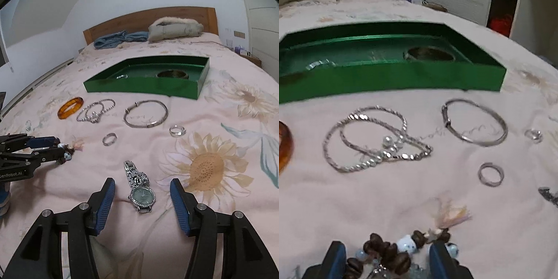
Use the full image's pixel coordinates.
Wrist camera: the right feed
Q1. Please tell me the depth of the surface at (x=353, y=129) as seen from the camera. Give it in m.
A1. About 0.184 metres.

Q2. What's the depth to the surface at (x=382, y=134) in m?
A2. About 0.183 metres.

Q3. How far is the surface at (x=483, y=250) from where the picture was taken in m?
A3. About 0.120 metres.

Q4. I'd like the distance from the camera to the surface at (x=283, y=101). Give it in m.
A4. About 0.207 metres.

